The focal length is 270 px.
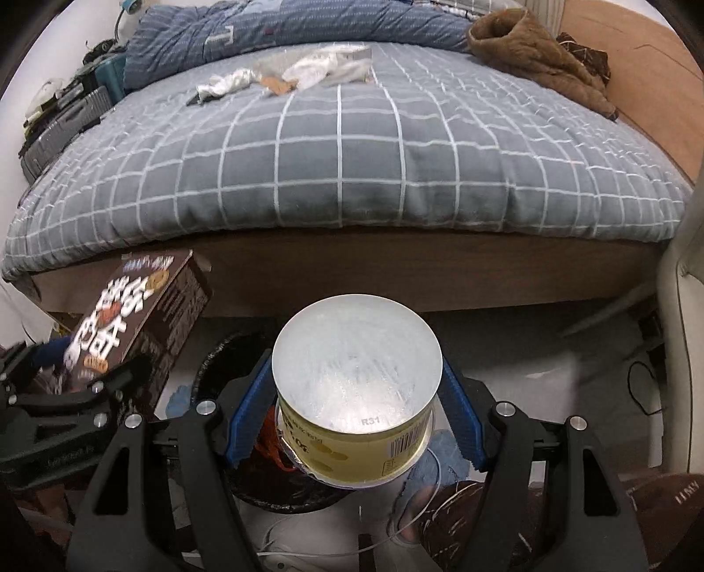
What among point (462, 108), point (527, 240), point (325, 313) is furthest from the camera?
point (527, 240)

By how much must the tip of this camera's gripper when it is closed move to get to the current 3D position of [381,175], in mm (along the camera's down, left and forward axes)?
(-121, -17, 64)

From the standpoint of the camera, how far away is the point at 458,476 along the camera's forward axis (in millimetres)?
420

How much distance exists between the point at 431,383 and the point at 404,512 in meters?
0.51

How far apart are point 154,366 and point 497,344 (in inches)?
27.00

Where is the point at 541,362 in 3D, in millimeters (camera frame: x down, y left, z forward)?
(201, -482, 577)

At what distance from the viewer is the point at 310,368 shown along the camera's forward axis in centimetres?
9.1

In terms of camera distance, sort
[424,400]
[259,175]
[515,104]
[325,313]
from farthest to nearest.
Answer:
[515,104], [259,175], [325,313], [424,400]

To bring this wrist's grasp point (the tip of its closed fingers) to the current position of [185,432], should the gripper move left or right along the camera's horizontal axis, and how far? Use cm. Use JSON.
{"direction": "left", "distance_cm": 5.0}

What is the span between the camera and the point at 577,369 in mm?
556

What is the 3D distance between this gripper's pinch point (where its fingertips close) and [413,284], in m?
0.21

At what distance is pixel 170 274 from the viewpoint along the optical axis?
148 mm

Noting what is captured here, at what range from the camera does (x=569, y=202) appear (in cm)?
19.7

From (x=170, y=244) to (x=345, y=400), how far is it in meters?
0.27

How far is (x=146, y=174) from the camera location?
7.35 inches

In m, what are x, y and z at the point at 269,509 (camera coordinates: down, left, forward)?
(0.276, 0.111, 0.238)

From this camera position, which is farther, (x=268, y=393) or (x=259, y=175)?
(x=259, y=175)

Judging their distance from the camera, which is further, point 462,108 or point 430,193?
point 462,108

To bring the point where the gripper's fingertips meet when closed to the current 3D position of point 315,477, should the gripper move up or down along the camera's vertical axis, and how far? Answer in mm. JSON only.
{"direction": "down", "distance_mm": 56}

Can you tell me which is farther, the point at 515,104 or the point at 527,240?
the point at 515,104

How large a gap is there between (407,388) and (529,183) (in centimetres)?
21.6

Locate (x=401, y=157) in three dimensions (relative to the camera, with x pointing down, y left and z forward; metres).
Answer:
(-0.101, -0.033, 0.192)

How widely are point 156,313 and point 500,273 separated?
0.35m

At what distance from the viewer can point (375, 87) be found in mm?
245

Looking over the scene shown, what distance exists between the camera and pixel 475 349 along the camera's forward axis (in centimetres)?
60.6

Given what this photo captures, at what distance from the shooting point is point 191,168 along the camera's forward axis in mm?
187

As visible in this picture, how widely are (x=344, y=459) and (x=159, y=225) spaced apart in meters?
0.24
